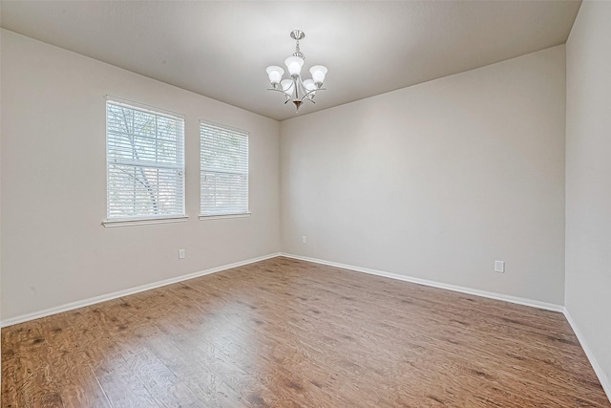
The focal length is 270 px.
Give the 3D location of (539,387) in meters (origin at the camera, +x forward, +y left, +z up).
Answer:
(1.62, -1.42, -1.11)

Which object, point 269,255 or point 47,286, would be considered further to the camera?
point 269,255

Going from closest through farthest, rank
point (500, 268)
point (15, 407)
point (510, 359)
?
point (15, 407), point (510, 359), point (500, 268)

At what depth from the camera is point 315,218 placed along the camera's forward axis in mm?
4758

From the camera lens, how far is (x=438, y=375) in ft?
5.74

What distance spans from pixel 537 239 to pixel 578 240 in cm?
60

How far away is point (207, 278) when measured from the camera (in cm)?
380

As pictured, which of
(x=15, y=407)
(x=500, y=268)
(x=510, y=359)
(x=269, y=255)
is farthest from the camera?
(x=269, y=255)

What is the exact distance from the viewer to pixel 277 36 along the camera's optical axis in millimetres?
2500

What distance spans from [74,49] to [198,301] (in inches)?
114

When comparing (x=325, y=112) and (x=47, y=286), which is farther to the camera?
(x=325, y=112)

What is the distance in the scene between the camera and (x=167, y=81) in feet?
11.3

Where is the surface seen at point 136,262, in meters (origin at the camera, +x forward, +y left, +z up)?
(3.26, 2.05, -0.71)

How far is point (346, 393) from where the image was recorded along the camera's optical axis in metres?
1.59

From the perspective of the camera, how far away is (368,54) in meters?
2.81

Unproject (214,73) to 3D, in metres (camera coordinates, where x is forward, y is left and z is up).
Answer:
(3.21, 1.09, 1.56)

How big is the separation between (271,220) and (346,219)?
5.03ft

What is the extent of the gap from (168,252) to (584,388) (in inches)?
159

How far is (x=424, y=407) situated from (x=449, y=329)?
1066 millimetres

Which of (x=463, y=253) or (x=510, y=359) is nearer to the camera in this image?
(x=510, y=359)

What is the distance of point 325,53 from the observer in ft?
9.11

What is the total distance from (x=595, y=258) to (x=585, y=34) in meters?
1.68

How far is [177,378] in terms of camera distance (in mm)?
1717
